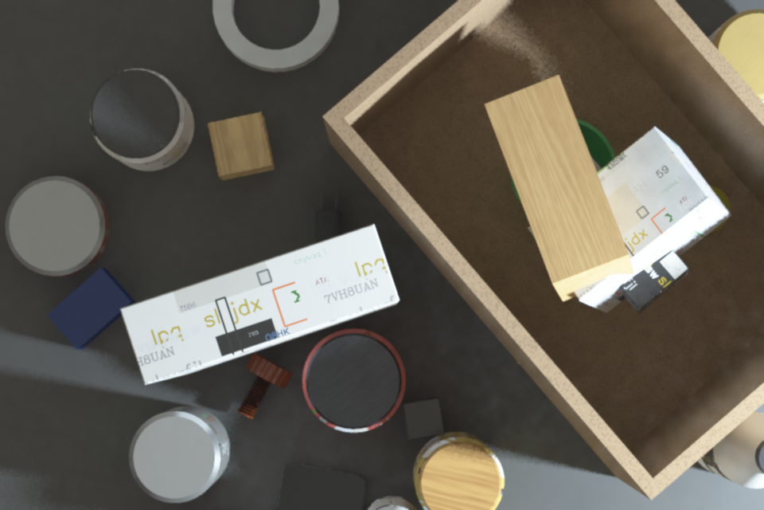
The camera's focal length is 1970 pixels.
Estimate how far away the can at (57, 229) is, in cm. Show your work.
Physical size ≈ 8.4 cm
Endpoints: (57, 176), (57, 276)
Size in pixels = 276 - 176 = 100 px
Distance from the camera = focal length * physical size / size in pixels = 1970 * 8.4 / 100 = 165.5 cm
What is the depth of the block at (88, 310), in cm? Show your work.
Physical size ≈ 6.4 cm
Endpoints: (63, 333), (119, 283)
Size in pixels = sqrt((119 - 63)^2 + (333 - 283)^2) = 75 px
Distance from the camera = focal length * physical size / size in pixels = 1970 * 6.4 / 75 = 168.1 cm
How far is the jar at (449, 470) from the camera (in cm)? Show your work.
Physical size ≈ 7.3 cm
Endpoints: (414, 470), (502, 470)
Size in pixels = 502 - 414 = 88 px
Distance from the camera = focal length * physical size / size in pixels = 1970 * 7.3 / 88 = 163.4 cm
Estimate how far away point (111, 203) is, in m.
1.71
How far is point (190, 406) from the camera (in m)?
1.68
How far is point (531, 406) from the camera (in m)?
1.70
